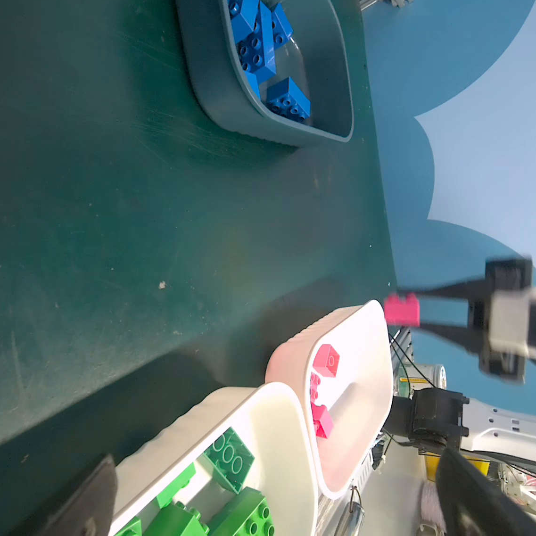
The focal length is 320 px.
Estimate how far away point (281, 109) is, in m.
0.374
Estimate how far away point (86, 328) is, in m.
0.204
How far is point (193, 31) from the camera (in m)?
0.260
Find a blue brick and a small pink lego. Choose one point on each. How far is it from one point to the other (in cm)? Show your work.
Blue brick: at (280, 22), depth ≈ 34.6 cm
Small pink lego: at (403, 310), depth ≈ 31.0 cm
Gap in the image plane ≈ 31.4 cm
Depth gap = 34.6 − 31.0 = 3.6 cm
Total distance = √(gap in the image plane² + depth gap²) = √(31.4² + 3.6²) = 31.6 cm
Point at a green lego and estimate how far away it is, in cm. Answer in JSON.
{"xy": [230, 456], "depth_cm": 26.8}
